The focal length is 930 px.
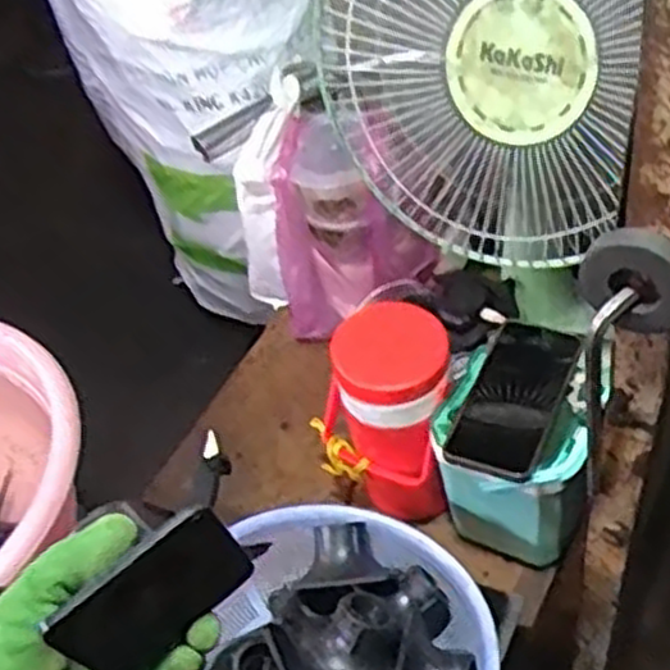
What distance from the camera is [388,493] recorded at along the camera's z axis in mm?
890

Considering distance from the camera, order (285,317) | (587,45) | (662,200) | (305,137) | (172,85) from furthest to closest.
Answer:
(172,85) → (285,317) → (305,137) → (587,45) → (662,200)

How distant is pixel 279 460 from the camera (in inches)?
40.40

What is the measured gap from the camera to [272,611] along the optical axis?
81.5 cm

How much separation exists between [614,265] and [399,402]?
0.314 metres

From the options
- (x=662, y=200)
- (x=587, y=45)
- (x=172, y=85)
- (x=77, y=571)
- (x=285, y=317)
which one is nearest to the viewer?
(x=77, y=571)

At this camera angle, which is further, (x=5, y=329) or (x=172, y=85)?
(x=172, y=85)

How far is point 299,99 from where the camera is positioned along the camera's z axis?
1.066 meters

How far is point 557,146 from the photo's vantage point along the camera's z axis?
76.3 cm

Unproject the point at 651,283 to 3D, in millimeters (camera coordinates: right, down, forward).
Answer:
(187, -31, 538)

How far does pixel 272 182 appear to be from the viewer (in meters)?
1.001

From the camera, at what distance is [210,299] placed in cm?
171.5

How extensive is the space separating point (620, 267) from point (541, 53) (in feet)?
0.819

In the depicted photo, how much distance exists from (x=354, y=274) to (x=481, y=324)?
19.0cm

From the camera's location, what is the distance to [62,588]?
1.431 feet

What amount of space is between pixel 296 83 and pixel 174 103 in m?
0.265

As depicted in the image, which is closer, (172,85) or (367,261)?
(367,261)

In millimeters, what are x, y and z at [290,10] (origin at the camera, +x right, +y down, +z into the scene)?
(-49, -395, 1244)

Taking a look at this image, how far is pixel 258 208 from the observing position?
1072mm

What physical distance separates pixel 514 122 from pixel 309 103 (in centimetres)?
38.5

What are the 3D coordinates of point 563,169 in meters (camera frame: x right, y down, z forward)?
(0.191, -0.136, 0.783)

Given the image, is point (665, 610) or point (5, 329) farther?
point (665, 610)

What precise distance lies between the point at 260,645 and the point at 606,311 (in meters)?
0.382
